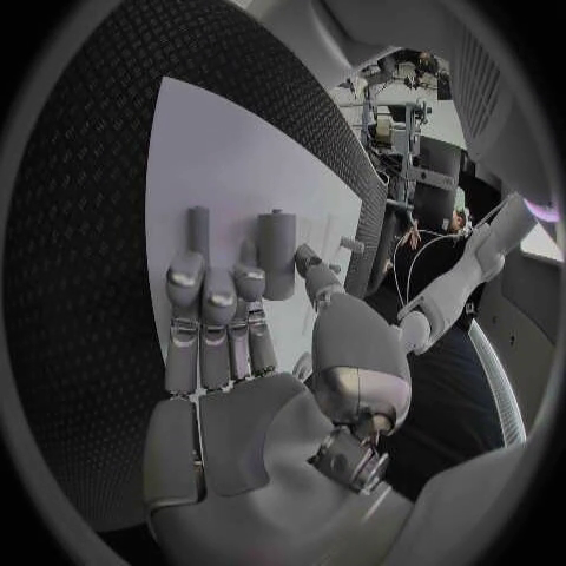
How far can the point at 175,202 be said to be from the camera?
0.283 ft

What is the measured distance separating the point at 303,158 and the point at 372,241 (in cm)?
45.5

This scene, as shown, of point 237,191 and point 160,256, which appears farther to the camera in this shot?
point 237,191

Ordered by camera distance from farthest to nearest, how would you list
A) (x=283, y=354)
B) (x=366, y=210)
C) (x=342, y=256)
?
(x=366, y=210)
(x=342, y=256)
(x=283, y=354)

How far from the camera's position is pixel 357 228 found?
0.346 metres

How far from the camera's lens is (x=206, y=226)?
94 millimetres

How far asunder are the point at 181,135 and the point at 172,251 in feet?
0.211

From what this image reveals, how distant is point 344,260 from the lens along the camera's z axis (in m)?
0.326

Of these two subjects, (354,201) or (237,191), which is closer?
(237,191)

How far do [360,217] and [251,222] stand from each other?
31.4cm

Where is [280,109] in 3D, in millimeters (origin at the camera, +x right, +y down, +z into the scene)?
(1, -134, 117)

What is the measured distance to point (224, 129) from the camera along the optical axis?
0.301 feet

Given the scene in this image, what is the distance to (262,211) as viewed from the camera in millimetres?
140

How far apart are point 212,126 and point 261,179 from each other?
0.180 ft

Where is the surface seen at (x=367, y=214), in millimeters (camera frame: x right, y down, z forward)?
(241, -150, 377)

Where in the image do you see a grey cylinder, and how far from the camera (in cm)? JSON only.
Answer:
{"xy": [276, 252], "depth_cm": 13.2}

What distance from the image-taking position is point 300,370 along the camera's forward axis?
0.299 metres

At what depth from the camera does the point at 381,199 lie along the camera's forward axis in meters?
0.472
